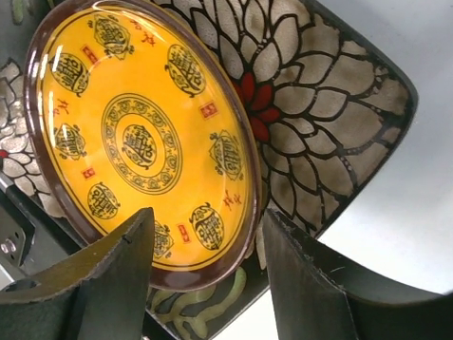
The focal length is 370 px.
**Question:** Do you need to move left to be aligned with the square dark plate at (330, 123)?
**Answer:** No.

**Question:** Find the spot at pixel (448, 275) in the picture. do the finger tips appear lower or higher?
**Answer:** Higher.

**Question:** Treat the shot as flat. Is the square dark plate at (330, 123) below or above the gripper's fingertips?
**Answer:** Above.

